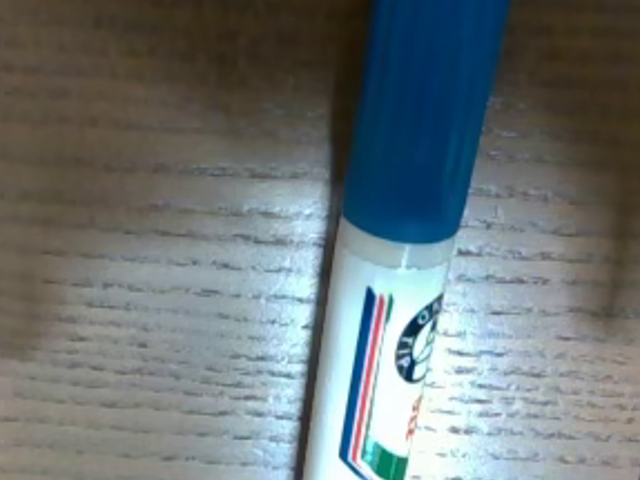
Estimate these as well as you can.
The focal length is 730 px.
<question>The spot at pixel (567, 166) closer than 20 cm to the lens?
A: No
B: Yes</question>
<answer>B: Yes</answer>
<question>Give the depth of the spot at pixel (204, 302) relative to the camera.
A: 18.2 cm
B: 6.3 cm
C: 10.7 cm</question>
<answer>C: 10.7 cm</answer>
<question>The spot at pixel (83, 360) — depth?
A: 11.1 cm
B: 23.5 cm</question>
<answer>A: 11.1 cm</answer>
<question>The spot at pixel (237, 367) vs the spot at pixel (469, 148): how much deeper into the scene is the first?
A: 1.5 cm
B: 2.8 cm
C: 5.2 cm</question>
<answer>B: 2.8 cm</answer>
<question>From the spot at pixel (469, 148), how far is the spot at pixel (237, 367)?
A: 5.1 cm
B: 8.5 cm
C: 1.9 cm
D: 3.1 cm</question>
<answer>A: 5.1 cm</answer>
